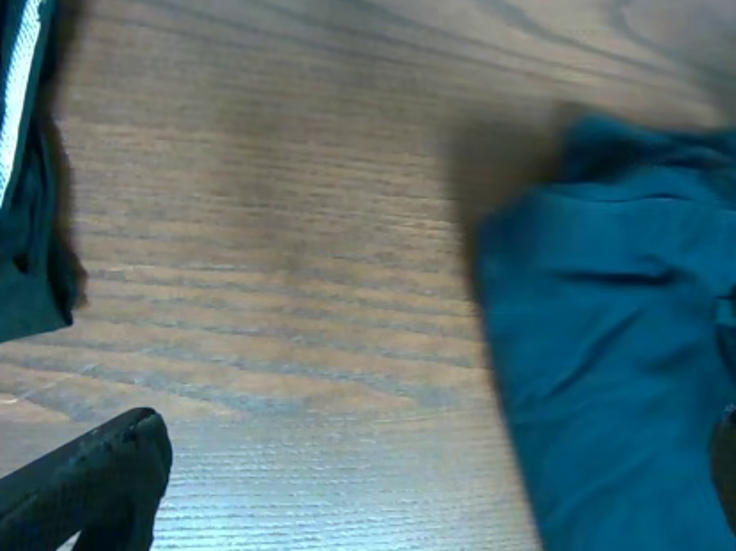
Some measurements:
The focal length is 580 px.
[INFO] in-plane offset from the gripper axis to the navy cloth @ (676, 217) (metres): right by 0.11, down by 0.04
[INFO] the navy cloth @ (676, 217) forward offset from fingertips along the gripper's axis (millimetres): 182
